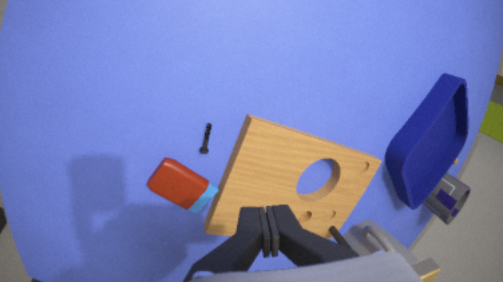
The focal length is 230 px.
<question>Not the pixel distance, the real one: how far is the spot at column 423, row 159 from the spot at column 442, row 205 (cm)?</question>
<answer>13cm</answer>
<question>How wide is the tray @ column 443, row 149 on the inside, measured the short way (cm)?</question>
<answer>14cm</answer>
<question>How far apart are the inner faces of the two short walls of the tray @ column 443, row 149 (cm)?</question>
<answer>16cm</answer>
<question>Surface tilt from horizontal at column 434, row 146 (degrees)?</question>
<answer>0°</answer>
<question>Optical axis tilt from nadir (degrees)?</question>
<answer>30°</answer>
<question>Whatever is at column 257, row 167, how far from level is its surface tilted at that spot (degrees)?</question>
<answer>0°</answer>
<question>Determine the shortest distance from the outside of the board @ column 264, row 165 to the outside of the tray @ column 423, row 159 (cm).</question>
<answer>2cm</answer>
